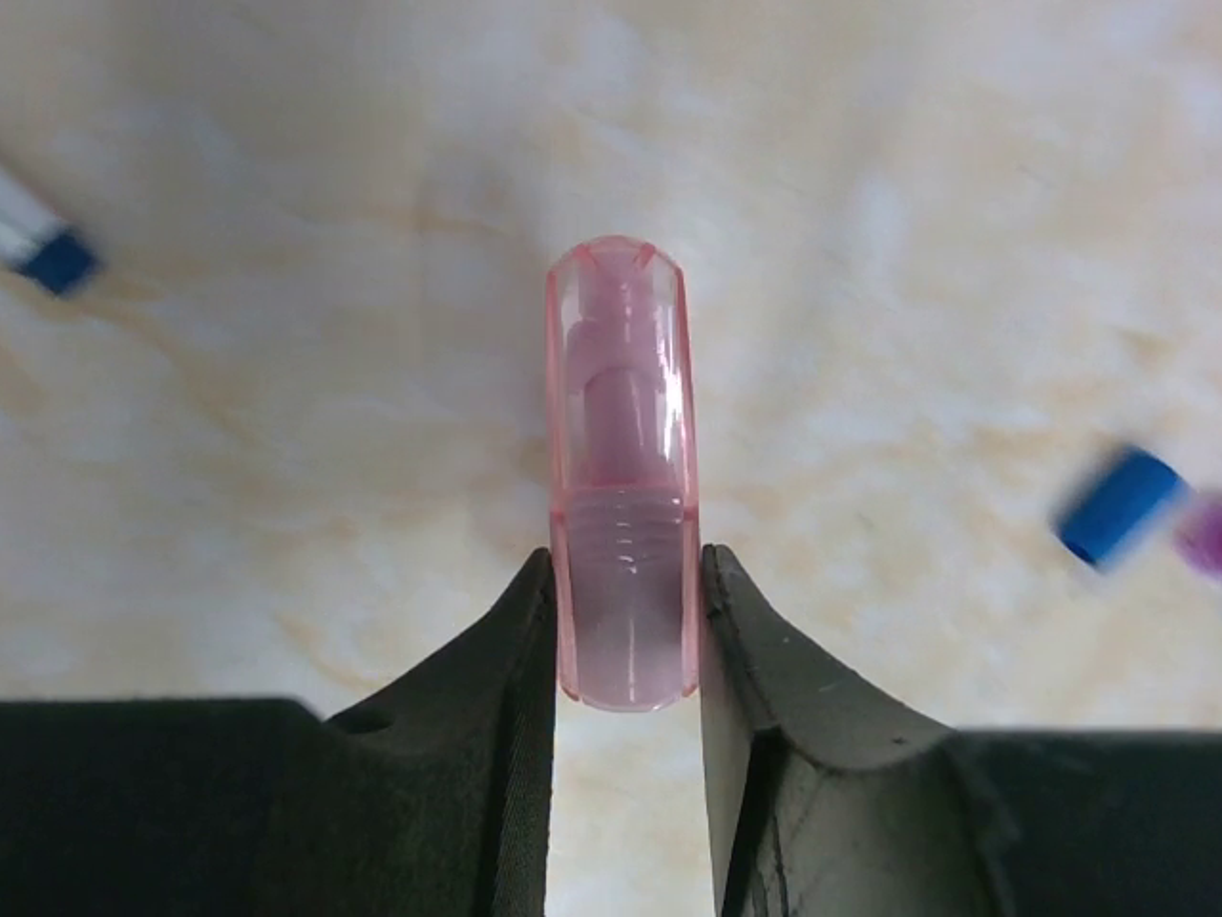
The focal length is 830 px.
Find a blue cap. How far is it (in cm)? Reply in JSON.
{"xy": [1137, 488], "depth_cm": 21.5}
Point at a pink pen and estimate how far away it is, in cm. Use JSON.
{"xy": [625, 514], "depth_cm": 12.7}
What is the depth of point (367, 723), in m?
0.073
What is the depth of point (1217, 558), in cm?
23.6
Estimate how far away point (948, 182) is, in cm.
17.3
